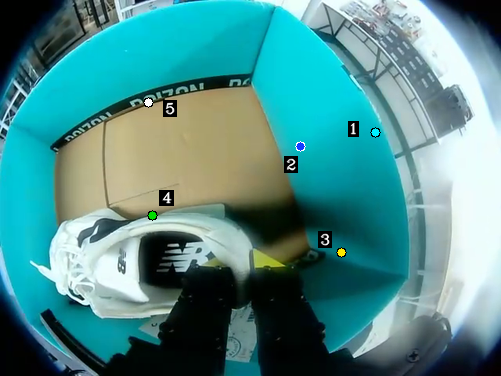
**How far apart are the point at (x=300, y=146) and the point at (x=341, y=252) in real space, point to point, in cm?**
About 12.4cm.

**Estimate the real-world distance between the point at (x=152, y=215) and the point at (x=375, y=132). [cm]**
About 23.3cm.

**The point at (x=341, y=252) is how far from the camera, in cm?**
About 14.5cm.

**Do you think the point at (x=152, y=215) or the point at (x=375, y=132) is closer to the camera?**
The point at (x=375, y=132).

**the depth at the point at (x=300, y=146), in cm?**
About 17.1cm.

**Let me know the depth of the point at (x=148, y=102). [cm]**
About 19.4cm.

